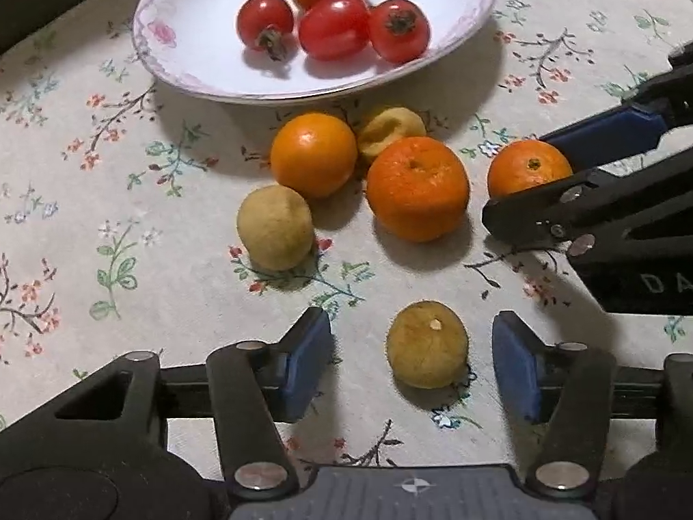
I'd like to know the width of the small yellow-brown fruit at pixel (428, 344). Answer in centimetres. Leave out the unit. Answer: 2.5
